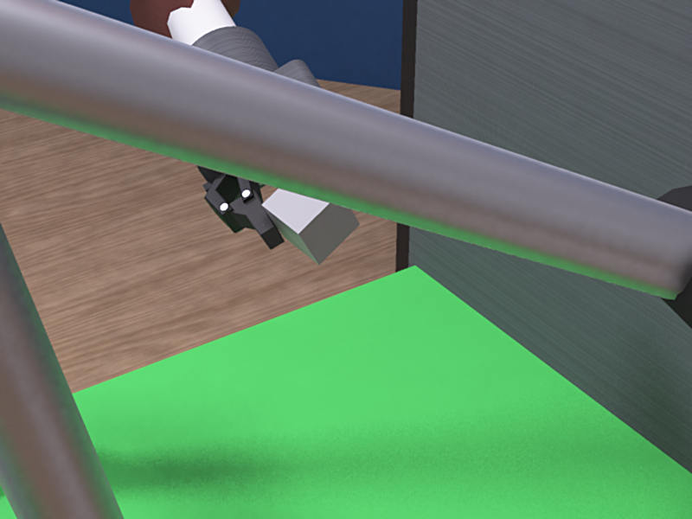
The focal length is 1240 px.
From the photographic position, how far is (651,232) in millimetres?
630

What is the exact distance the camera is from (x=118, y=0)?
3750 millimetres

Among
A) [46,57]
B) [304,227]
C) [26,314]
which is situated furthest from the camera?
[304,227]

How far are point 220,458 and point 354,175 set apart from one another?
0.575 m

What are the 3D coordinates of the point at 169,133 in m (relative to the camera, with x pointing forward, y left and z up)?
(0.516, 0.073, 0.052)

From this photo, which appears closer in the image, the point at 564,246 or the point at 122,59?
the point at 122,59

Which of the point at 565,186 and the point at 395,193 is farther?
the point at 565,186

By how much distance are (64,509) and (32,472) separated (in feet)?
0.095

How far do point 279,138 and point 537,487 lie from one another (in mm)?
599

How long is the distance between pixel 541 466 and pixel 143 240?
6.450 feet

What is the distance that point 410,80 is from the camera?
243.0cm

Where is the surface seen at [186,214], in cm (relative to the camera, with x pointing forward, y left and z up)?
(301.8, 38.7, 11.0)

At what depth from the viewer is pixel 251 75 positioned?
0.532m

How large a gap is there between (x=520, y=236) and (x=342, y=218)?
138 millimetres

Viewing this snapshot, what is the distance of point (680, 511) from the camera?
1.023m

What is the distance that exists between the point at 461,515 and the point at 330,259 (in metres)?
1.847

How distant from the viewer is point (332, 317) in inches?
49.39

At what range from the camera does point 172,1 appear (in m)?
0.818

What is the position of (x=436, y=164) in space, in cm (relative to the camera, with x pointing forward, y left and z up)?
(56.9, -4.1, 4.3)

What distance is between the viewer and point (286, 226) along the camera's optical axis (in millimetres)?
698

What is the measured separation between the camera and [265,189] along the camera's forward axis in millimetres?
3123

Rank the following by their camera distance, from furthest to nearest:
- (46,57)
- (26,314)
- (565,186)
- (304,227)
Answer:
1. (304,227)
2. (565,186)
3. (26,314)
4. (46,57)

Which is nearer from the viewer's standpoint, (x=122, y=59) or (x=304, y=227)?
(x=122, y=59)
